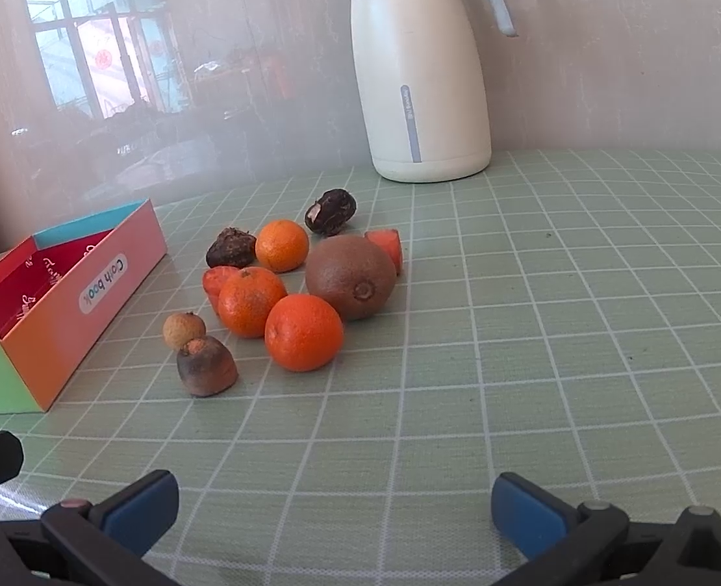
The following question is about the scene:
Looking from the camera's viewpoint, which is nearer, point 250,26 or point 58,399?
point 58,399

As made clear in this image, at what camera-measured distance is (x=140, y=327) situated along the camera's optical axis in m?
0.31

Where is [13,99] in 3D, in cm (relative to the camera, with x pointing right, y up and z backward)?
(-53.1, 32.9, -57.3)

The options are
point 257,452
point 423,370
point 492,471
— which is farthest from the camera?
point 423,370

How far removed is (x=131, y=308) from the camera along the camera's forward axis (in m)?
0.34

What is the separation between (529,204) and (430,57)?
0.523ft

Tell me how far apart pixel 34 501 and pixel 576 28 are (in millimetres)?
634

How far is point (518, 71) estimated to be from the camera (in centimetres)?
49.4

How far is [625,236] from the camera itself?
12.08 inches

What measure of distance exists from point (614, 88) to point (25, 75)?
2.636 feet

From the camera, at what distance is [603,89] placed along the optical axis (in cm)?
48.2

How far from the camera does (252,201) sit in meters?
0.51

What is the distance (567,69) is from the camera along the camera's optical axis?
0.48 m

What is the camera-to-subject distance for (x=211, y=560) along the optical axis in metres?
0.14

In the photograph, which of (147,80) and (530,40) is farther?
(147,80)

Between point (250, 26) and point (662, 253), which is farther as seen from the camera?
point (250, 26)

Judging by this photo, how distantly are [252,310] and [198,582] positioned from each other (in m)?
0.15

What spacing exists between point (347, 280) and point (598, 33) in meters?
0.46

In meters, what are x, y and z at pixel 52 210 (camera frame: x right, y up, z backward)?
(-0.492, 0.152, -0.663)

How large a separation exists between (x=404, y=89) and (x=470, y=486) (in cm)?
35.7

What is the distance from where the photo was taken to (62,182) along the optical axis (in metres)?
0.64

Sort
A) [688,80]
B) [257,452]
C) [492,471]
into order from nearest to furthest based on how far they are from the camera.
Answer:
[492,471] < [257,452] < [688,80]

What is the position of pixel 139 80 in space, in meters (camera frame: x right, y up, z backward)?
(-0.285, 0.293, -0.554)
